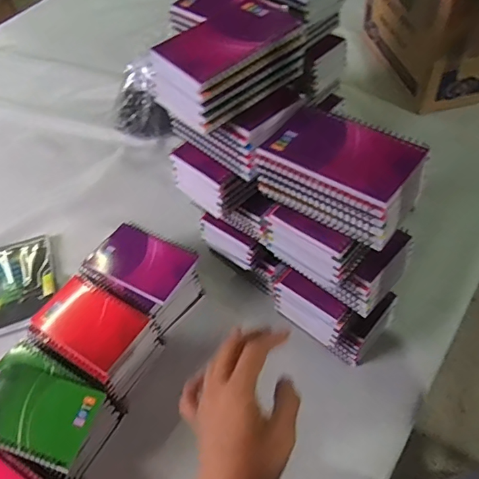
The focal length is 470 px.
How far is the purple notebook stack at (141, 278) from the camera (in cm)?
65.9
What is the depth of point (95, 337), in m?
0.567
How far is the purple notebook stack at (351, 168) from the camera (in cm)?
45.0
